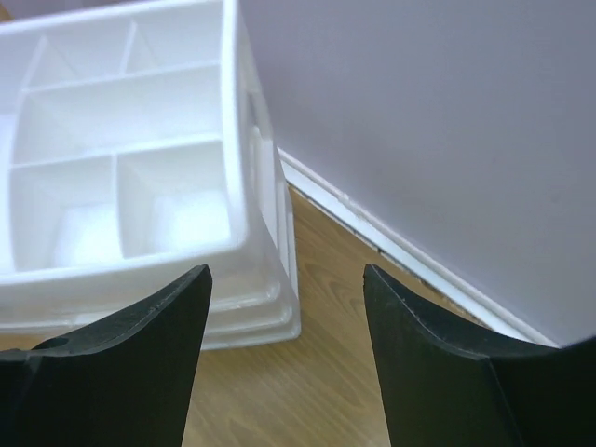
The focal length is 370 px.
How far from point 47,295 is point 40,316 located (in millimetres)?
42

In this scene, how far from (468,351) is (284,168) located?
446 millimetres

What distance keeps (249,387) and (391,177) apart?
0.255 meters

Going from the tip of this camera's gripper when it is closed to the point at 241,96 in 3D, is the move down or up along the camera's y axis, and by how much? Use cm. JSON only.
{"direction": "up", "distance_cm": 9.4}

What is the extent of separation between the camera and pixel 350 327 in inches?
15.10

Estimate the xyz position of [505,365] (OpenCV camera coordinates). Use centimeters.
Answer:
(2.6, 1.8, 4.6)

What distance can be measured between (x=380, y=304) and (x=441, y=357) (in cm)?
5.1

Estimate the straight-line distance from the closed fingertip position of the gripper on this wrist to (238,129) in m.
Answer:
0.085

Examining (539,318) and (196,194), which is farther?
(539,318)

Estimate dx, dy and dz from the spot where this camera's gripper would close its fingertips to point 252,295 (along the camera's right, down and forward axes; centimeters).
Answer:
(-2.8, 3.1, 11.4)

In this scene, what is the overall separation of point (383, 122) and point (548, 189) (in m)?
0.135

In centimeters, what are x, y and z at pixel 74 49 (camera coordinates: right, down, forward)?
(-15.3, -11.9, 24.4)

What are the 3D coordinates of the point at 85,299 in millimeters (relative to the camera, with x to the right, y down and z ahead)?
(-125, 43, 210)

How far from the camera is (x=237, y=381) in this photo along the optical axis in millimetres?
370

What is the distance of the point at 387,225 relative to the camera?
433 millimetres

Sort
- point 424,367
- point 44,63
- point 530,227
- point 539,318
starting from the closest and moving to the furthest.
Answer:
point 424,367, point 44,63, point 530,227, point 539,318

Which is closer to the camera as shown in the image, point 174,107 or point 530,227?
point 174,107

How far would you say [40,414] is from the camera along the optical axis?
5.6 cm

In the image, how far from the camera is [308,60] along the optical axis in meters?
0.323

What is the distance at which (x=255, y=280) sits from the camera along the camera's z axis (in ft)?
0.801

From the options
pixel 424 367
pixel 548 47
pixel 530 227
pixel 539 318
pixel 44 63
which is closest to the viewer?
pixel 424 367

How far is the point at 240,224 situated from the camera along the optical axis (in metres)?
0.183

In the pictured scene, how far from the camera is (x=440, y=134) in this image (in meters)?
0.277

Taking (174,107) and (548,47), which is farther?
(174,107)

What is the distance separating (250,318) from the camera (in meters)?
0.313

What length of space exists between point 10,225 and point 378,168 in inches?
11.81

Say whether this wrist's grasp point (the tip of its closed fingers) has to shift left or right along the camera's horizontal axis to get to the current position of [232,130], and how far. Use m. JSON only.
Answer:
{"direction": "left", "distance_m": 0.029}
